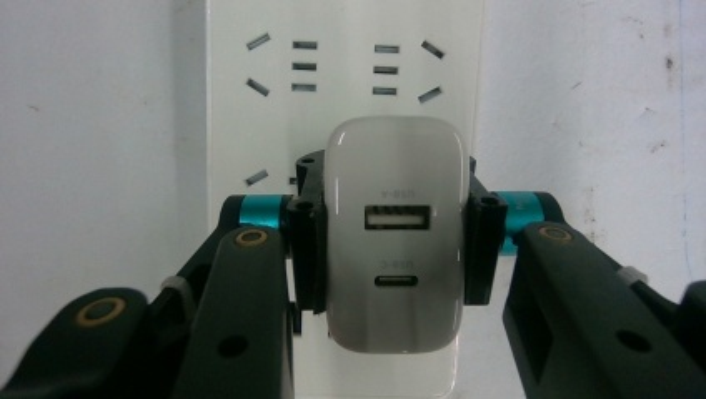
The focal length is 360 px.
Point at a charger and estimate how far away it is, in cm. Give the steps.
Pixel: (395, 225)
Edge pixels: (397, 117), (397, 351)
Apparent size = 351 − 117 = 234 px
True size ≈ 5.9 cm
Distance from the camera = focal length × true size / apparent size = 360 × 5.9 / 234 = 9.1 cm
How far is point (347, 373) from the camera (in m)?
0.12
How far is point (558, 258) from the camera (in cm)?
6.9
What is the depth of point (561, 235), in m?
0.08
